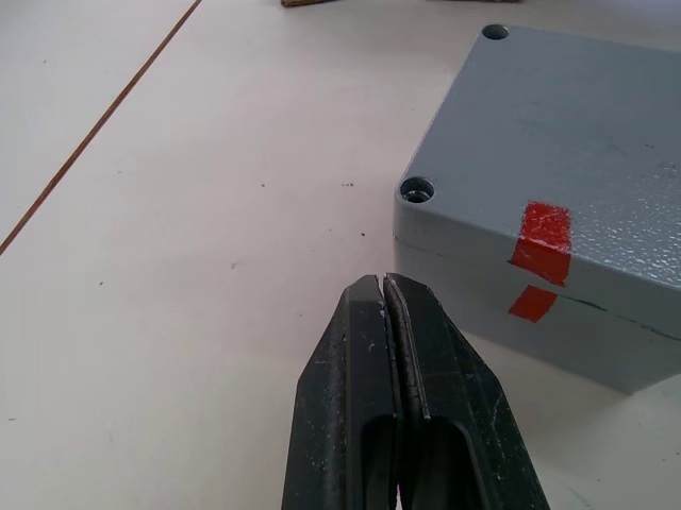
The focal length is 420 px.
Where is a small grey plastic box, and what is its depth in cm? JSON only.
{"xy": [559, 121], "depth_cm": 10.2}
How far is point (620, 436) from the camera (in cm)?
11.4
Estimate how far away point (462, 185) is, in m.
0.094
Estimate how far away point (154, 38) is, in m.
0.243
